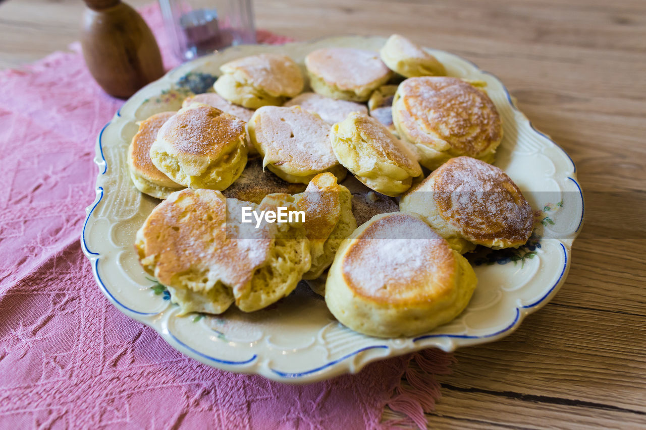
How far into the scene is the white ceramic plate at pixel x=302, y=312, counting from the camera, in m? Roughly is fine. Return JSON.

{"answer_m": 0.34}

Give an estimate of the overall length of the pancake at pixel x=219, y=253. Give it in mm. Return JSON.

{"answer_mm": 98}

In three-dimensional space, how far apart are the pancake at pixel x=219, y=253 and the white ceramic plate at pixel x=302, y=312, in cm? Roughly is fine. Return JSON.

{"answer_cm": 6}

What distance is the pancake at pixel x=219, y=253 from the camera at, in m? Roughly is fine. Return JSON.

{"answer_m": 0.32}

